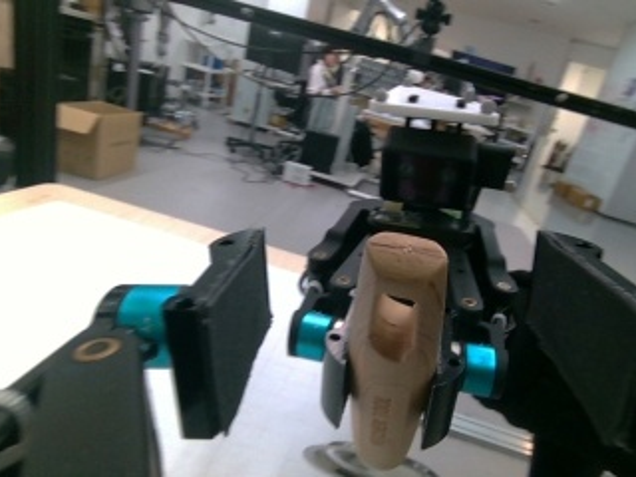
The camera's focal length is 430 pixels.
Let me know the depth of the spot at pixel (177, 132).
377.6cm
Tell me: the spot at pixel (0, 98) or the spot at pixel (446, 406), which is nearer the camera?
the spot at pixel (446, 406)
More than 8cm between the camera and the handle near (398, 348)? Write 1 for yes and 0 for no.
1
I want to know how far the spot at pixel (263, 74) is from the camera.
380.5cm
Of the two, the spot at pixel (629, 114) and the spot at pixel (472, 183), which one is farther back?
the spot at pixel (629, 114)
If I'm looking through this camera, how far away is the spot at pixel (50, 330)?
39.3cm
